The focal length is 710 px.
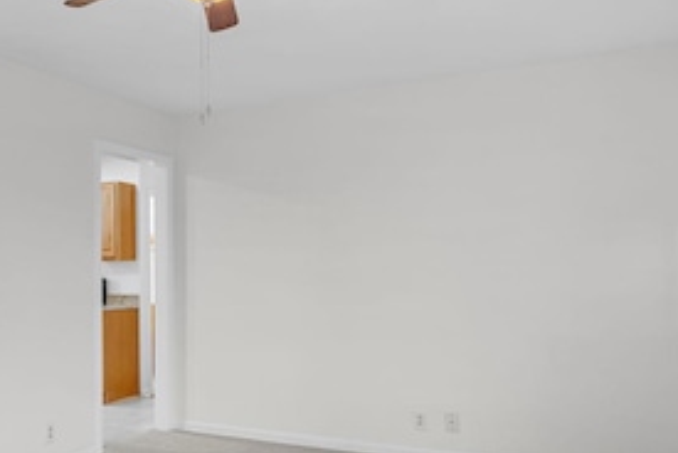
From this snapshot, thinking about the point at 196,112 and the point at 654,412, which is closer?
the point at 654,412

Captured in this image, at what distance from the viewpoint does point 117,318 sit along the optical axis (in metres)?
6.71

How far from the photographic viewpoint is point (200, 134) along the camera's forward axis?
17.9ft

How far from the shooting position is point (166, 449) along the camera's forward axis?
4726 millimetres

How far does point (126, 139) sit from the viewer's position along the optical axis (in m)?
4.94

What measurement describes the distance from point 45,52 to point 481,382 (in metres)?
3.29

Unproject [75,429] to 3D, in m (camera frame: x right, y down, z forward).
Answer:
(-1.69, 1.31, 4.26)

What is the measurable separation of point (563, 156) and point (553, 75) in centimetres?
49

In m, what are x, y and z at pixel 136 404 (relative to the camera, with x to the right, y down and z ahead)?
(-1.92, 1.70, 6.44)

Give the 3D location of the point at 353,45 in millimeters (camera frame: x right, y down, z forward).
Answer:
(35, -976, 4095)

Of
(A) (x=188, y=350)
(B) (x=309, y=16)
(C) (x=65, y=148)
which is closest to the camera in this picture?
(B) (x=309, y=16)

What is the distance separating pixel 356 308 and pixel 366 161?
3.29ft

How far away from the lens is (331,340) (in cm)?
502

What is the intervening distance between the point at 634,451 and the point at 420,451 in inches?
46.3

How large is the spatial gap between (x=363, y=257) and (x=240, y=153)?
122 cm

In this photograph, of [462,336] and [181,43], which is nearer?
[181,43]

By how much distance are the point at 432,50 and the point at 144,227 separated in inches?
156

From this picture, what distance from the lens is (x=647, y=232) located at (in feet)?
14.8

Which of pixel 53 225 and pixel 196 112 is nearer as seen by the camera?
pixel 53 225

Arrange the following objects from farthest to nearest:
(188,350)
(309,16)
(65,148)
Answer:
(188,350)
(65,148)
(309,16)

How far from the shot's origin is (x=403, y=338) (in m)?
4.89

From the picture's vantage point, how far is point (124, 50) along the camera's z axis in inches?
152

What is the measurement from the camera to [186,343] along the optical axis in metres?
5.39
